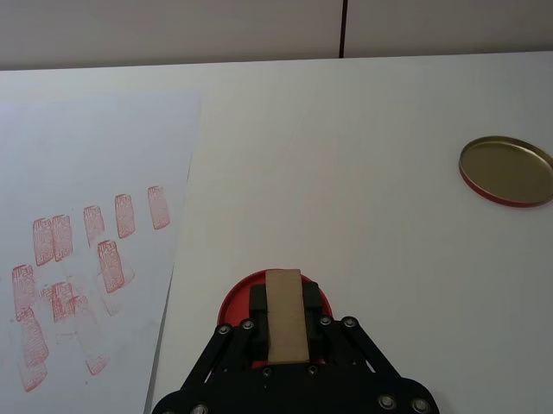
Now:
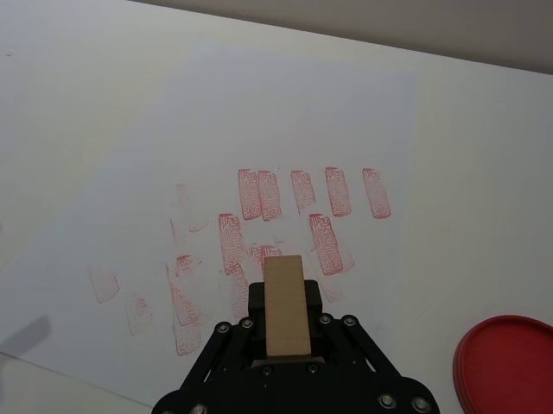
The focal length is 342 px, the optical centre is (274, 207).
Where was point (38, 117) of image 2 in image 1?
out of view
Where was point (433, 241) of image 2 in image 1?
[205, 235]
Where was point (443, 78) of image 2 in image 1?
[221, 90]
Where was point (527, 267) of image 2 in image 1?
[281, 234]
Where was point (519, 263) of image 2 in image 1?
[276, 232]
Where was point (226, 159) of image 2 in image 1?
[22, 214]
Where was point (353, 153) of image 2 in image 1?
[140, 177]
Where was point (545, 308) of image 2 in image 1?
[293, 263]
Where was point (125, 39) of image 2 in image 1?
out of view
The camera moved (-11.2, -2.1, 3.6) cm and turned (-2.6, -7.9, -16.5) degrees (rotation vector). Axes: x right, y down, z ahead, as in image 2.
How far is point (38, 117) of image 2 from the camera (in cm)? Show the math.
Match in image 1: out of view, so can't triangulate
Estimated depth ≈ 27.0 cm
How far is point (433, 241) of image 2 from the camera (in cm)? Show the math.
Match in image 1: (205, 235)
Lens distortion: small
Without the rotation = (205, 235) rotated by (2.6, 7.9, 16.5) degrees = (250, 206)
Disparity in x = 250 - 433 = -183 px
Pixels from centre = 250 - 274 = -24 px
Depth = (focal length · move right - pixels from centre · move ahead) / disparity = (342 · (-11.2) - (-24) · 3.6) / (-183) = (-3830.4 - (-86.4)) / (-183) = -3744 / (-183) = 20.5 cm
